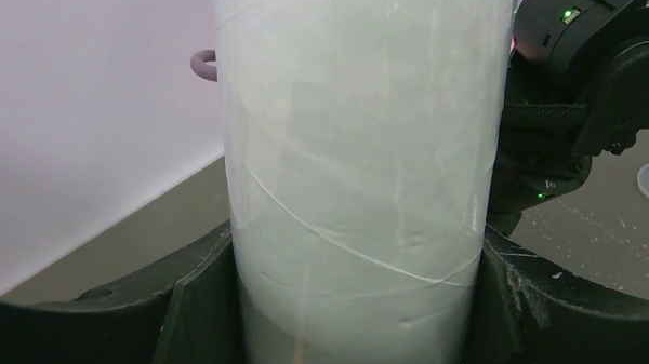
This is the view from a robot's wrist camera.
Is the long white translucent tube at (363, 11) positioned less than 20 cm from the arm's fingertips?
Yes.
